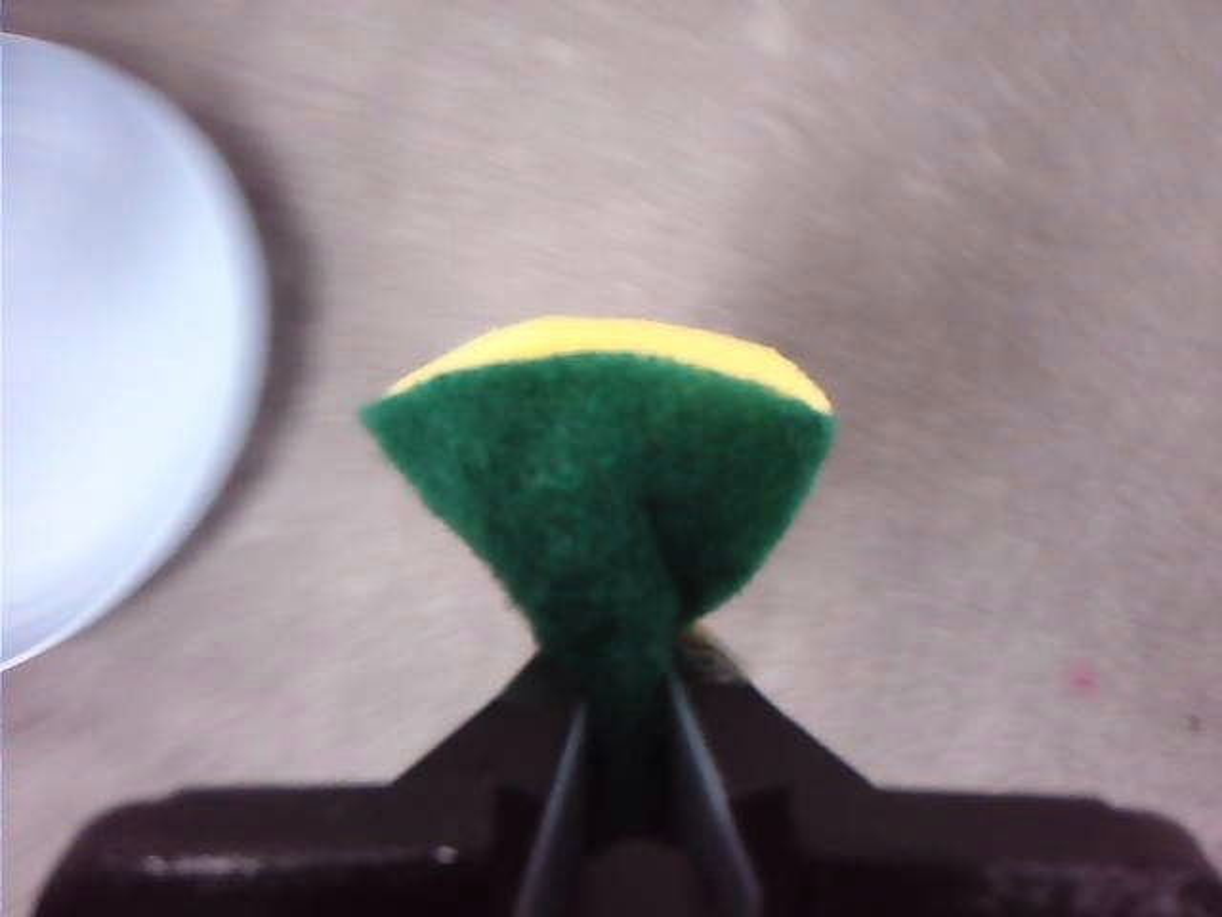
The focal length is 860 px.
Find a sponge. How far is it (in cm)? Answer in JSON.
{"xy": [625, 463], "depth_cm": 9.9}
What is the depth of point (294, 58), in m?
0.294
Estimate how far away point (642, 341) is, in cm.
10.4
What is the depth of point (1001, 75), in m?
0.303
